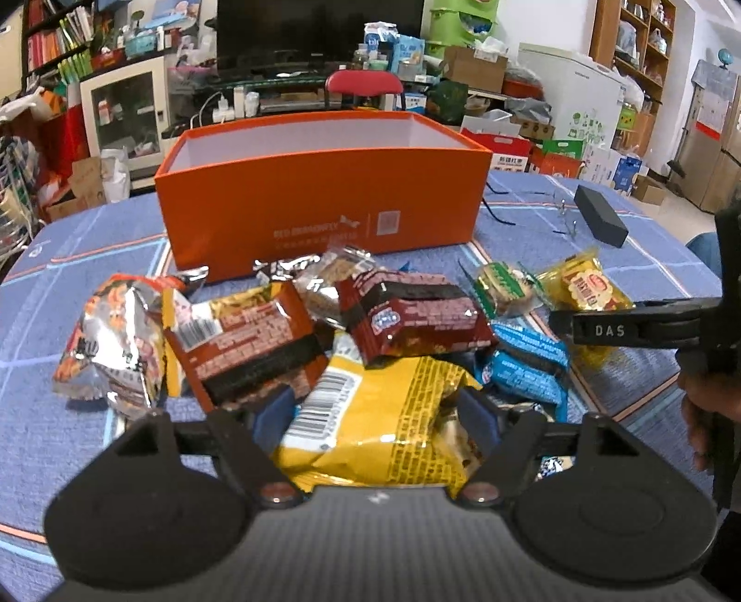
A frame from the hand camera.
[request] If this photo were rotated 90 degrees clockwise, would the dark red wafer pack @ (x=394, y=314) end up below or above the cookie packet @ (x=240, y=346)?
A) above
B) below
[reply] B
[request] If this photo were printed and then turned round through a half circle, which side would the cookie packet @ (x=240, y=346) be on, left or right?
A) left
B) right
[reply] B
